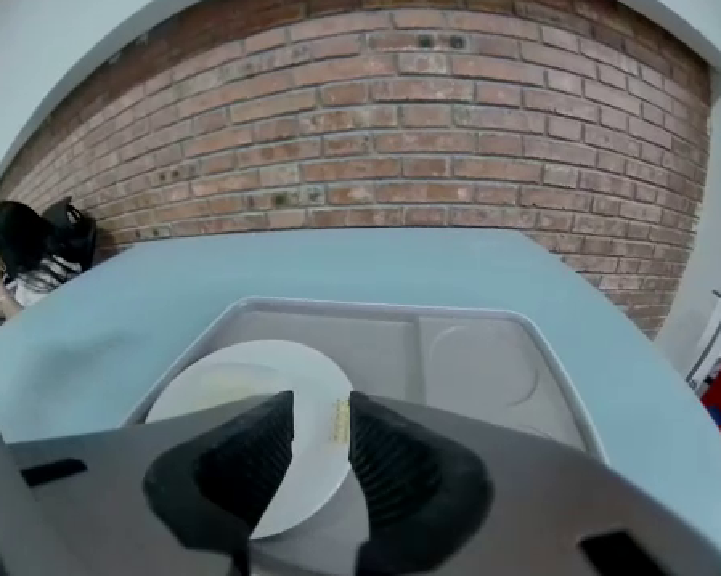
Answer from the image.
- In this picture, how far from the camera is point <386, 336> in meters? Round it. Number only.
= 0.24
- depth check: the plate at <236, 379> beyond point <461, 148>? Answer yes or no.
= no
